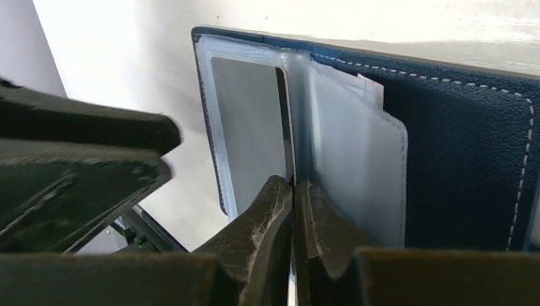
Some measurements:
**Question:** What distance is pixel (419, 18) from the camera at? Use cm. A rough figure will do. Tell me briefly.
**Answer:** 10 centimetres or so.

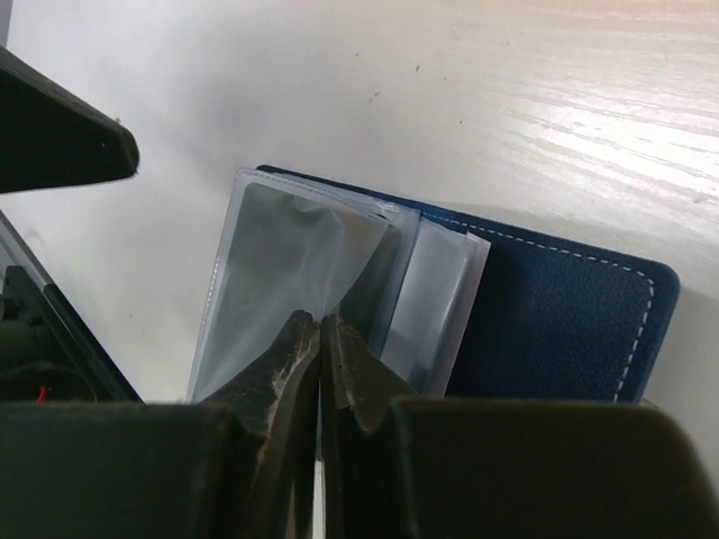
**Question:** What distance is pixel (118, 106) from the camera at? Use cm. A rough figure will do. Tell me briefly.
**Answer:** 30 centimetres or so.

